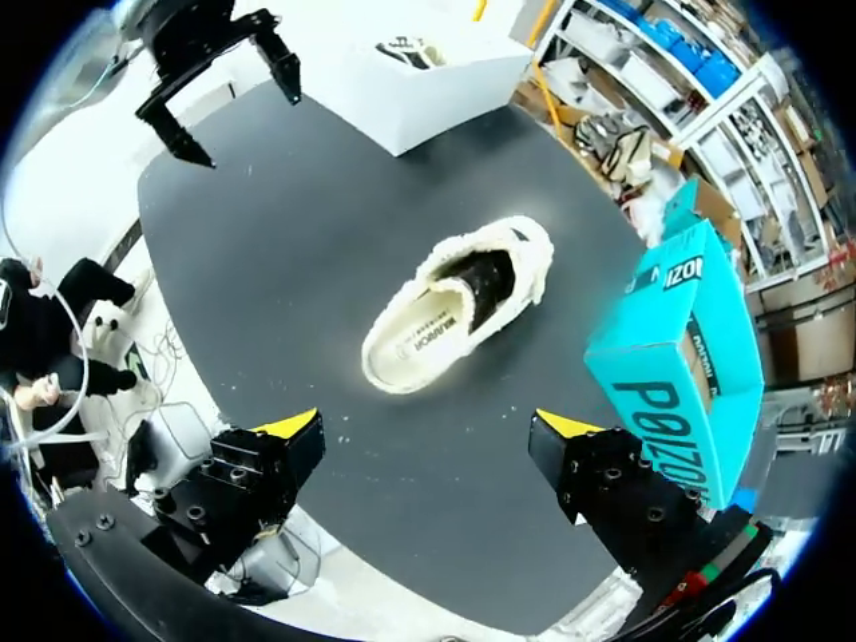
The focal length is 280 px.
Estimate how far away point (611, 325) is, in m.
0.32
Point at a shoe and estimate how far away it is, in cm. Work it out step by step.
Pixel: (479, 277)
Endpoints: (424, 261), (482, 340)
Size in the image = sqrt((482 - 424)^2 + (340 - 261)^2) = 98 px
Physical size ≈ 8.2 cm
Depth = focal length * physical size / size in the image = 280 * 8.2 / 98 = 23.4 cm
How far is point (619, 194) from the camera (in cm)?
129.2
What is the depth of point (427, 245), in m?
0.33
